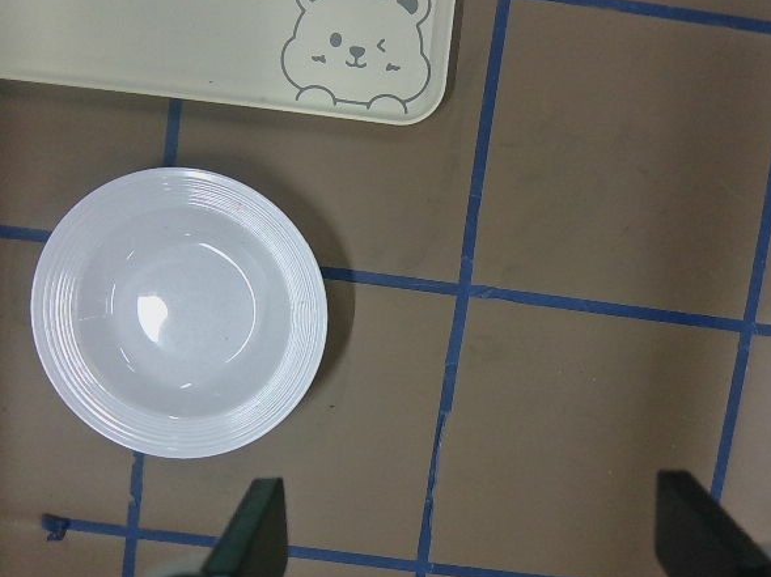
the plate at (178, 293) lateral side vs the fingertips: left
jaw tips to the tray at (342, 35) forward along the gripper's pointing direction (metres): 0.34
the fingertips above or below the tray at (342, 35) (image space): below
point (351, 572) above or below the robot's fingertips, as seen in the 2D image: below
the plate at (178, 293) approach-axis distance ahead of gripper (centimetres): 32
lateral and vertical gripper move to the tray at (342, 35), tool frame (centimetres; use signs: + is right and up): -7, 20
